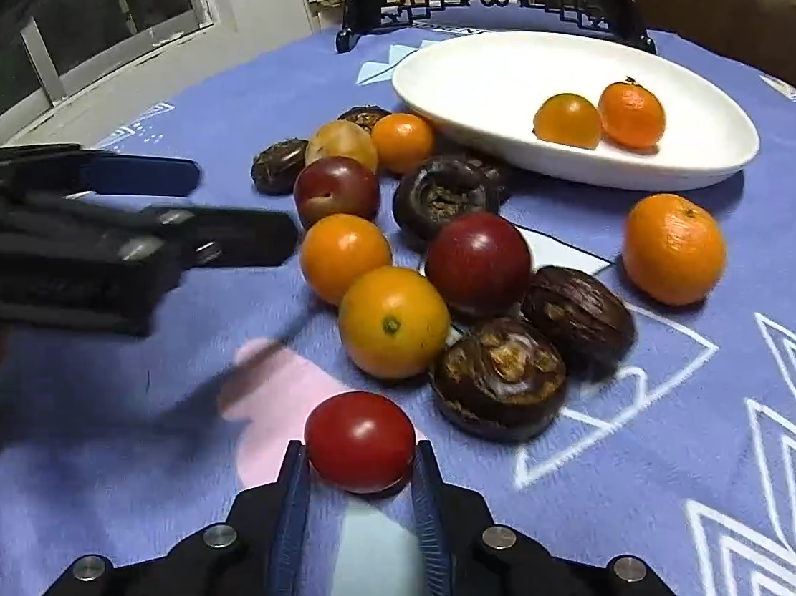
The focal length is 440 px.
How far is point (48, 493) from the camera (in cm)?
13.5
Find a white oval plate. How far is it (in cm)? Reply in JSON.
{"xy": [483, 86], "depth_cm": 28.8}
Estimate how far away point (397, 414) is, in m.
0.12
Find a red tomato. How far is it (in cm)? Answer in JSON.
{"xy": [360, 438], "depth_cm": 11.0}
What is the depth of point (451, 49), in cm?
29.6
